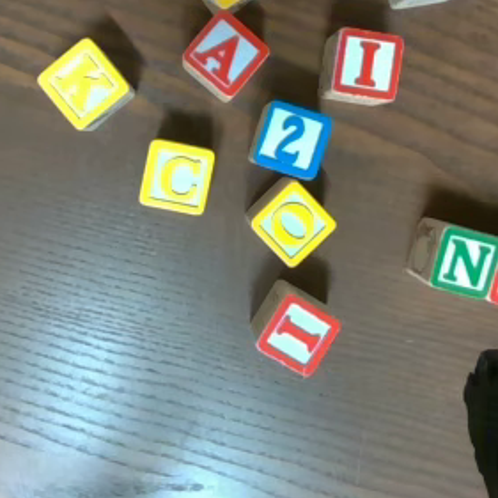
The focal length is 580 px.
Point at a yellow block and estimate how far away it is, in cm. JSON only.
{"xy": [179, 163], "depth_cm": 25.8}
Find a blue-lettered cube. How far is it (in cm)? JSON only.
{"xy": [295, 128], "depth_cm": 25.9}
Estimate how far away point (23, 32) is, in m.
0.28
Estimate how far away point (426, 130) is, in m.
0.29
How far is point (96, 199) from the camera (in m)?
0.29
